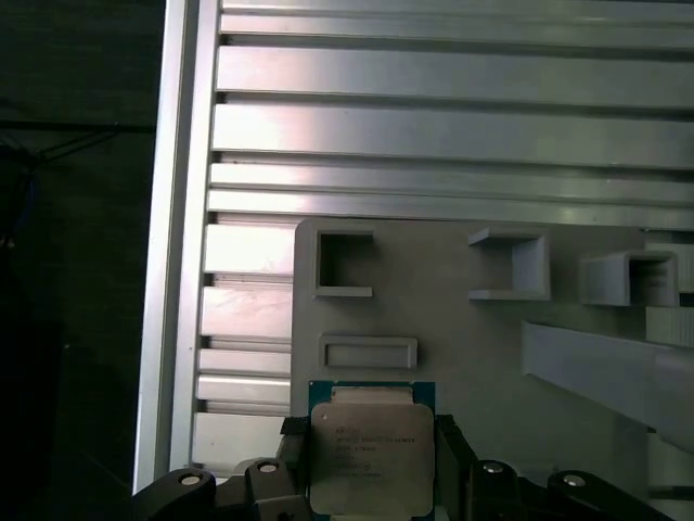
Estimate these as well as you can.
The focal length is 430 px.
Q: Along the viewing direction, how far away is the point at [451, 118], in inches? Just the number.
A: 10.9
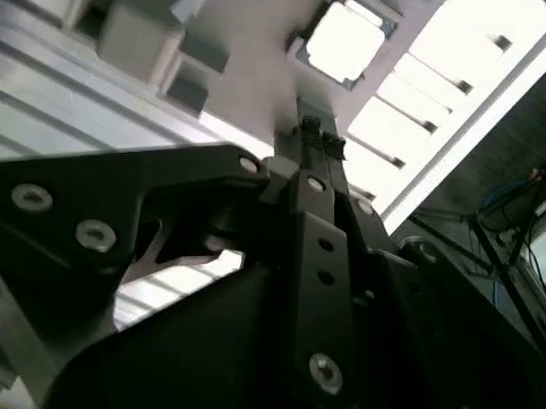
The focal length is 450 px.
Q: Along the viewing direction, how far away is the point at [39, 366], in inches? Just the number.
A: 2.6
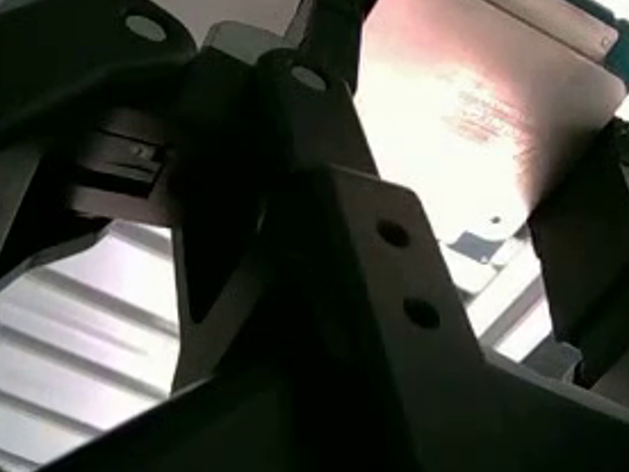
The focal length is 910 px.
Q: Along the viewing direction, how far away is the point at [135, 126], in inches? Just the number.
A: 4.1
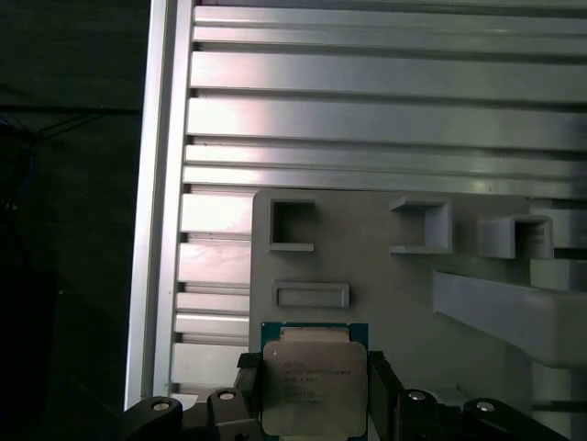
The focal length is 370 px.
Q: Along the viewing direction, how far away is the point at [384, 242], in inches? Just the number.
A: 11.1
